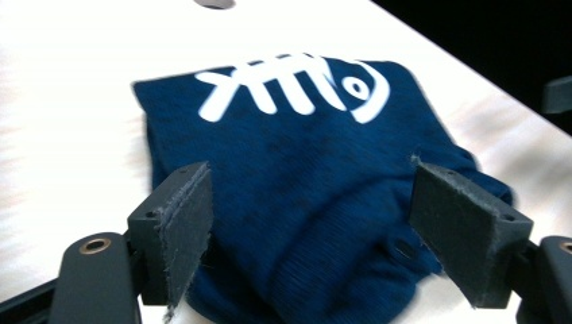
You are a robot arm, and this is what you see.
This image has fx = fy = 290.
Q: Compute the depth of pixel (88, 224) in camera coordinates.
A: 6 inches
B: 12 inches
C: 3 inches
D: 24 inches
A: A
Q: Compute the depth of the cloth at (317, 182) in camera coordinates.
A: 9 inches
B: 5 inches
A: B
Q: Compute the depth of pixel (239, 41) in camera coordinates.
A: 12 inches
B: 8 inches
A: A
